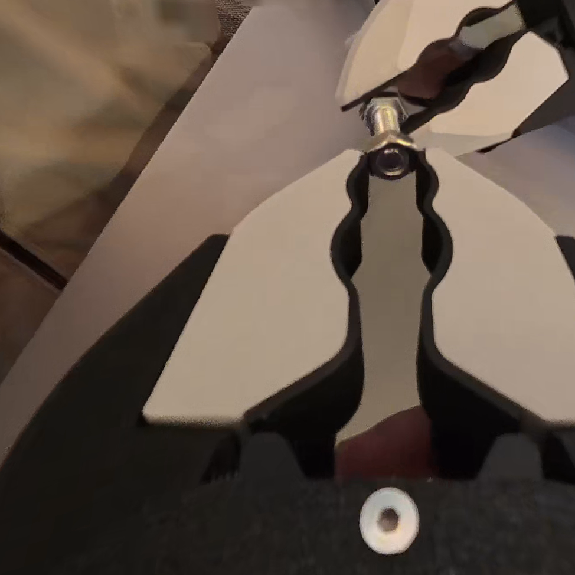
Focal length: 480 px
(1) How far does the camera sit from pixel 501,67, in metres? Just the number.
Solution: 0.150
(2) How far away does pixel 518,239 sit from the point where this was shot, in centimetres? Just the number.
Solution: 8.6
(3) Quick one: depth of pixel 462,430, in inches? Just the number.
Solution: 2.9
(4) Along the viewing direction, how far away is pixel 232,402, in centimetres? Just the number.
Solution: 7.2
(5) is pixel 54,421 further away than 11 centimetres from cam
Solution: No
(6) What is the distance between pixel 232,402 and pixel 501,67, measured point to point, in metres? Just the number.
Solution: 0.148
